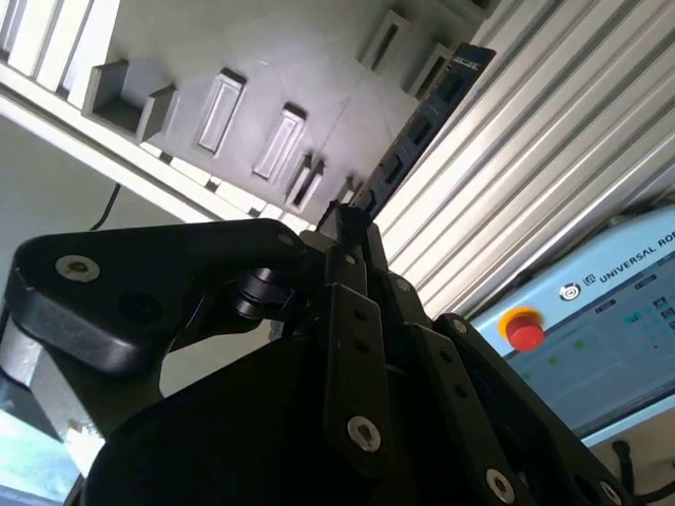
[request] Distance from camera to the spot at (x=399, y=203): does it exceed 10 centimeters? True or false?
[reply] True.
